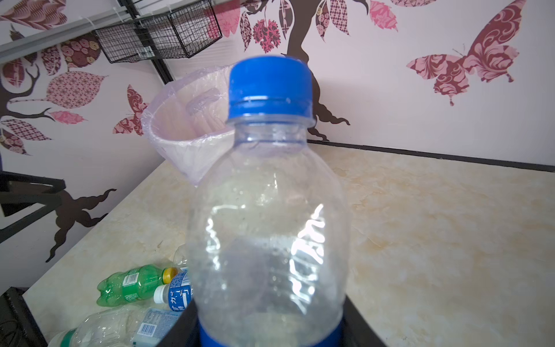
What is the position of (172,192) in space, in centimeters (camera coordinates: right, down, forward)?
(-35.1, 5.7, 63.3)

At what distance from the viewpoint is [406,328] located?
31.6 centimetres

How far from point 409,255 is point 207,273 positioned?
0.425 m

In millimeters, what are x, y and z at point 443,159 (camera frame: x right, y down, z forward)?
(412, -34, 505)

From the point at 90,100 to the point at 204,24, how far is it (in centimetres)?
42.9

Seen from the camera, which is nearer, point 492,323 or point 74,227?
point 492,323

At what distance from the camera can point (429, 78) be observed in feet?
1.497

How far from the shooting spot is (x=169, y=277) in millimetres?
401

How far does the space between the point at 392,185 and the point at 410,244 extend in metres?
0.140

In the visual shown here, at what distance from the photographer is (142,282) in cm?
39.1

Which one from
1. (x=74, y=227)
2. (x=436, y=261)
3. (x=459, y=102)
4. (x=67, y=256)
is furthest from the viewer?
(x=74, y=227)

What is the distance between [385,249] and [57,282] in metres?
0.799

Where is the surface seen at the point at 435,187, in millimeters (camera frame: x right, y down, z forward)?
(355, 28, 459)

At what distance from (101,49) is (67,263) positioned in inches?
24.03

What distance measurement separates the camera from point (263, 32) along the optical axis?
0.524 m

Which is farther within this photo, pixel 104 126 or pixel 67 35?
pixel 104 126

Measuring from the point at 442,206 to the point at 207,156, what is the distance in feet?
1.572

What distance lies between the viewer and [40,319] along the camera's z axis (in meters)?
0.437

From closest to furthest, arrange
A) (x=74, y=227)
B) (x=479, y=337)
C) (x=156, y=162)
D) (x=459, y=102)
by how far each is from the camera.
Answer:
1. (x=479, y=337)
2. (x=459, y=102)
3. (x=74, y=227)
4. (x=156, y=162)

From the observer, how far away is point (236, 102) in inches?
2.96

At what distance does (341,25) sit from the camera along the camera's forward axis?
17.66 inches

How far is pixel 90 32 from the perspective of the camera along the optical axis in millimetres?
547

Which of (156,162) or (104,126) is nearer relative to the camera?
(104,126)
